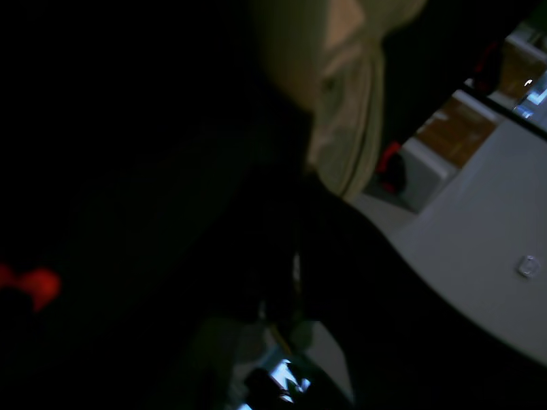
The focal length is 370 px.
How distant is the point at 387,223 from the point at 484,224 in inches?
16.23

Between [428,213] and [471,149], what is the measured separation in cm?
33.9

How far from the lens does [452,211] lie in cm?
161.6

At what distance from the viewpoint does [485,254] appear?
155.1cm

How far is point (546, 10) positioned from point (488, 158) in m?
1.218

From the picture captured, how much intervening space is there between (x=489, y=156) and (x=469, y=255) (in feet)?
1.519

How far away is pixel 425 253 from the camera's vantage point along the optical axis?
1595 mm

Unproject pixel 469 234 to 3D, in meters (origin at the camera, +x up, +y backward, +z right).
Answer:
(-0.129, -1.580, 0.852)

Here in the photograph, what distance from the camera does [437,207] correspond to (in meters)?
1.631

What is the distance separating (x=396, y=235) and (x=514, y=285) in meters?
0.505

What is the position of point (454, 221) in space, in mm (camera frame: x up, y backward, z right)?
(-71, -1605, 798)

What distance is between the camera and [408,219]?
163.9 centimetres

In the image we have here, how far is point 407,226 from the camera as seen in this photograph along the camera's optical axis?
1634mm

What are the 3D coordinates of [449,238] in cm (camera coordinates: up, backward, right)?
(-14.7, -159.1, 76.7)

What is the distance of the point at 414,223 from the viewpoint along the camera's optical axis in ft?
5.353

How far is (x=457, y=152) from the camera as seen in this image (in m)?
1.424

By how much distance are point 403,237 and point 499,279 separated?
418 mm

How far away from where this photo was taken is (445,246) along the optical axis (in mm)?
1586
